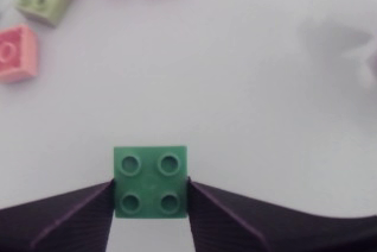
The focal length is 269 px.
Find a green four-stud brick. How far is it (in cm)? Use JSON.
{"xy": [151, 181], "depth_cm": 10.6}
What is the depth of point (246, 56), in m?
0.163
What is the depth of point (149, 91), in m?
0.165
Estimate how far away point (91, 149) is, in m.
0.163
